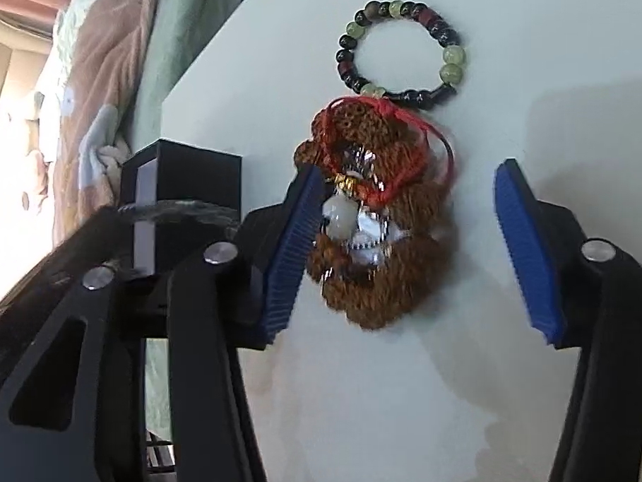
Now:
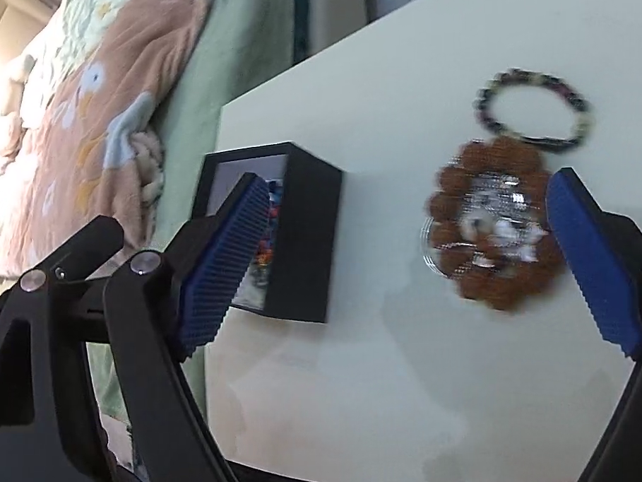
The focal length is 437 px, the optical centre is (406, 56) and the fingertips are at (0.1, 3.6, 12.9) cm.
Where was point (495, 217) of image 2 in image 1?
[358, 206]
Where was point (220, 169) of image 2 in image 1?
[138, 175]
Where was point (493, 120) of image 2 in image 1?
[358, 76]
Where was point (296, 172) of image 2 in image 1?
[174, 172]
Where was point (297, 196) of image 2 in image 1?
[177, 199]
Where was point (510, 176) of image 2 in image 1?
[366, 148]
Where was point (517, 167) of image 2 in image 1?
[370, 135]
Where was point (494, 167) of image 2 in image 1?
[348, 139]
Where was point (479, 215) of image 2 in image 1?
[343, 205]
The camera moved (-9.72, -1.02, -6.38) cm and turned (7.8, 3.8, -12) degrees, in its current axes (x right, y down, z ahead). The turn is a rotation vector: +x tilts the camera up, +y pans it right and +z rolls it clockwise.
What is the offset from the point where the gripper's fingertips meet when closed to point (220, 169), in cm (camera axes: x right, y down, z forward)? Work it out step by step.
Same point in image 1: (138, 175)
Lens distortion: too large to triangulate
Depth ≈ 32.8 cm
Right of the camera ≈ -15.4 cm
Down from the camera ≈ 9.3 cm
Offset = (right, down, depth) - fingertips = (-15.4, 9.3, 32.8) - (0.1, 3.6, 12.9) = (-15.5, 5.7, 19.9) cm
Between the fingers? no
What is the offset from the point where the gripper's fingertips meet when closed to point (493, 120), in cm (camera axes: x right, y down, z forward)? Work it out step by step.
Same point in image 1: (358, 76)
Lens distortion: small
Corrected for the turn = (358, 76) rotated by (-7.8, -3.8, 12) degrees = (318, 123)
Disparity in x = 318 - 493 = -175 px
Pixels from centre = 318 - 406 = -88 px
Depth = (focal length · move right - pixels from centre · move ahead) / disparity = (437 · (-9.72) - (-88) · (-6.38)) / (-175) = (-4247.64 - 561.44) / (-175) = -4809.08 / (-175) = 27.5 cm
Right of the camera = (x - centre x) · depth / focal length = (493 - 406) · 27.5 / 437 = 5.5 cm
Down from the camera = (y - centre y) · depth / focal length = (120 - 56) · 27.5 / 437 = 4.0 cm
Offset = (right, down, depth) - fingertips = (5.5, 4.0, 27.5) - (0.1, 3.6, 12.9) = (5.4, 0.4, 14.6) cm
Between the fingers? no
